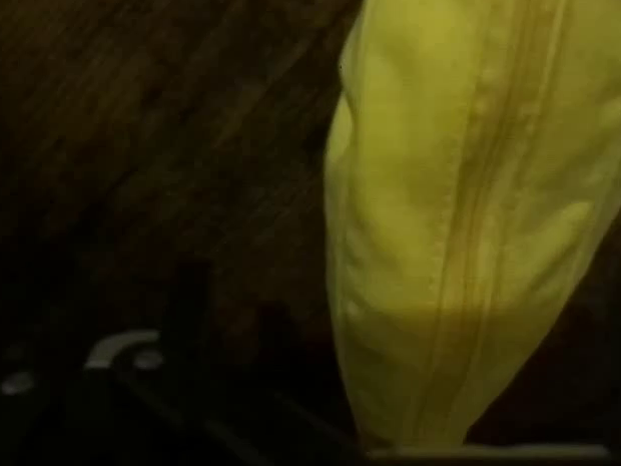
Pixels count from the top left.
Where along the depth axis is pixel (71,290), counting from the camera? 221 mm
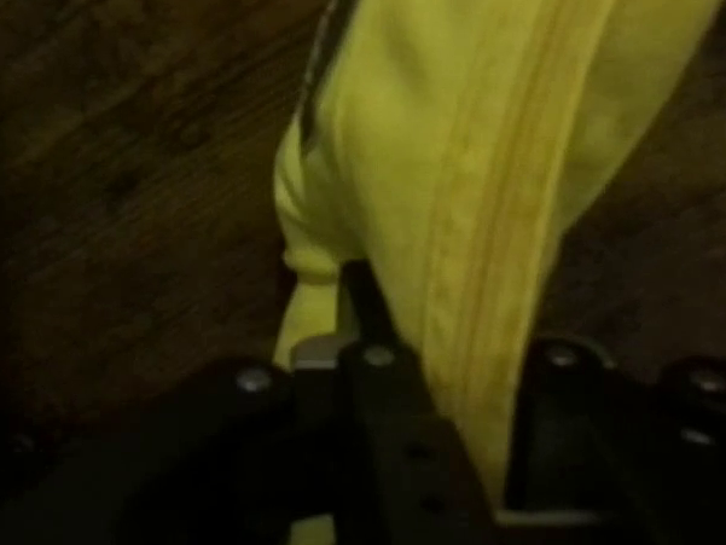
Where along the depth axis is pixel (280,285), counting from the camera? 249 mm
